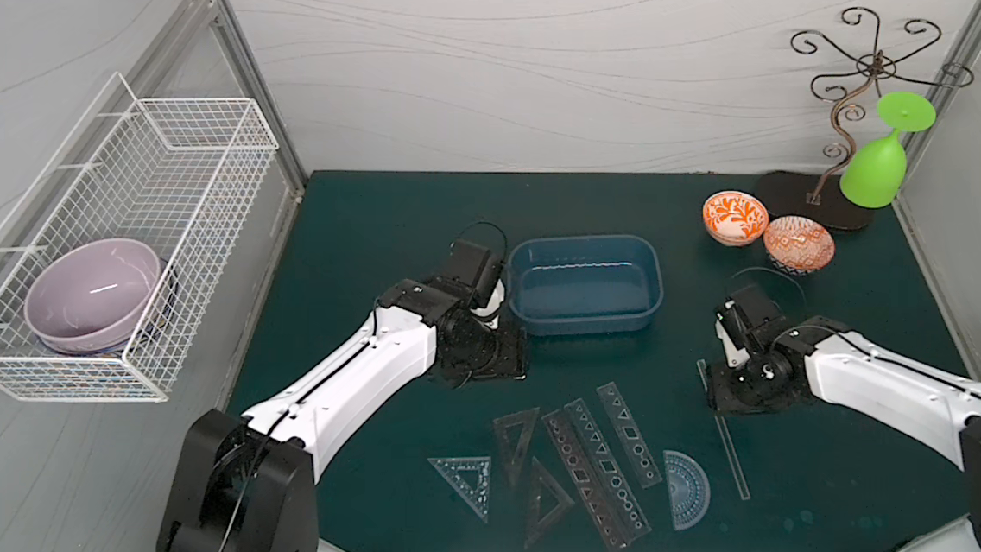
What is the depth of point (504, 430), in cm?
91.0
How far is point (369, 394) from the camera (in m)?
0.528
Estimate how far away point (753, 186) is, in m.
1.205
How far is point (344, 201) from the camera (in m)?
1.215
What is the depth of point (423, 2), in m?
0.989
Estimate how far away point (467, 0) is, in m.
0.984
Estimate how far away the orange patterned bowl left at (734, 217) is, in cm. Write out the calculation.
Endpoints: (701, 217), (768, 217)
Actual size ≈ 11.6 cm
Size in pixels = 768 - 701 = 67 px
Focal length ≈ 630 px
Distance from the camera = focal length · actual size / size in pixels = 630 · 11.6 / 67 = 109.1 cm
